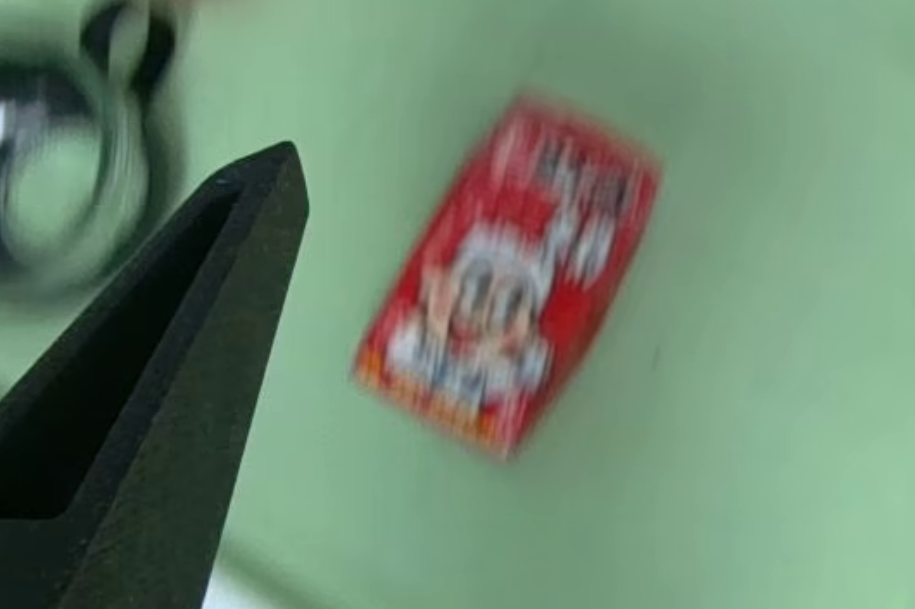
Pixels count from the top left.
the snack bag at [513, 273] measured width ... 5.3 cm
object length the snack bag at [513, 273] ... 9.0 cm
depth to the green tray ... 30.9 cm
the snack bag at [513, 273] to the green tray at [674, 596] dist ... 10.0 cm
